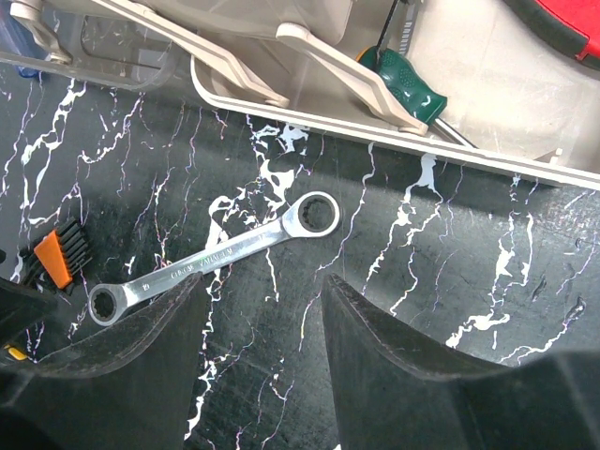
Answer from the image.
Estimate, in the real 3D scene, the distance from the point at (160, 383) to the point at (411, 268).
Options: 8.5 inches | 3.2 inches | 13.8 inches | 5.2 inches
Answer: 8.5 inches
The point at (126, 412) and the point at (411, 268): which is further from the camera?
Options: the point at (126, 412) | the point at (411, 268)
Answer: the point at (411, 268)
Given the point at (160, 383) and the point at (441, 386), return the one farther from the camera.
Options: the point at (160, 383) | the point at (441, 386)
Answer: the point at (160, 383)
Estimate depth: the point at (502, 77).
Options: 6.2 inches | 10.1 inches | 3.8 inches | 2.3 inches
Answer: 10.1 inches
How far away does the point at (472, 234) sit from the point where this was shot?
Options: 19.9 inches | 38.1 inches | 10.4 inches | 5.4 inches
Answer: 10.4 inches
